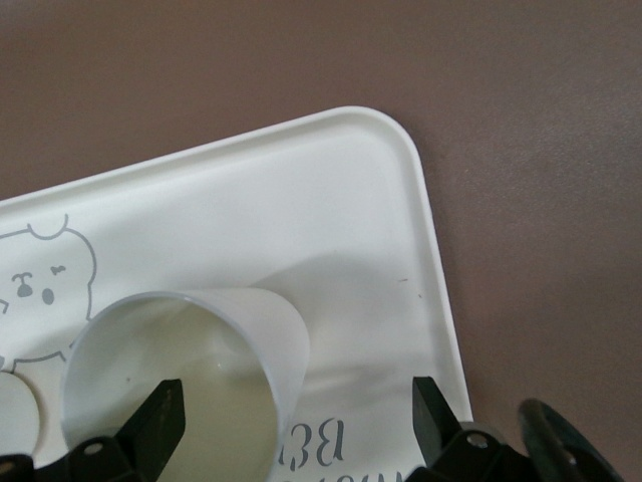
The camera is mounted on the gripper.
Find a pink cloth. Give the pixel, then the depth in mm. I can't spot any pink cloth.
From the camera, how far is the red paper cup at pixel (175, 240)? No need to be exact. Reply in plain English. I can't spot any red paper cup.
At which pixel can you see the cup, and how far away, in mm? (190, 371), 181 mm
